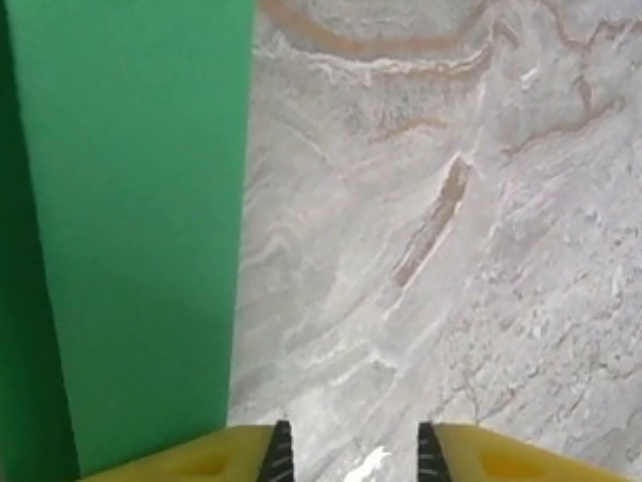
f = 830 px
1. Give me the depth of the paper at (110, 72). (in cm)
8.0 cm
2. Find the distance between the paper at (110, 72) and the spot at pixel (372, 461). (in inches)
2.9 in
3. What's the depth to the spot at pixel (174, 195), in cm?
8.8 cm
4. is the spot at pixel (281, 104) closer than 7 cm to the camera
nope
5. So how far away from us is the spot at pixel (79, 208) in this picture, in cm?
8.0 cm
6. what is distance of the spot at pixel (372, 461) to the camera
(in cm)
12.7 cm
